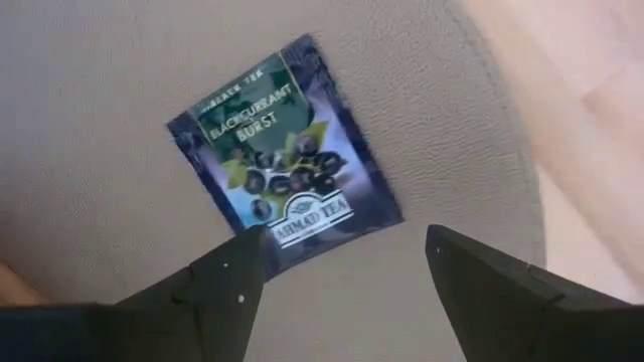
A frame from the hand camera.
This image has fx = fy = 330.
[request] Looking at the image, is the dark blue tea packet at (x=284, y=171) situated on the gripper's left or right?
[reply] left
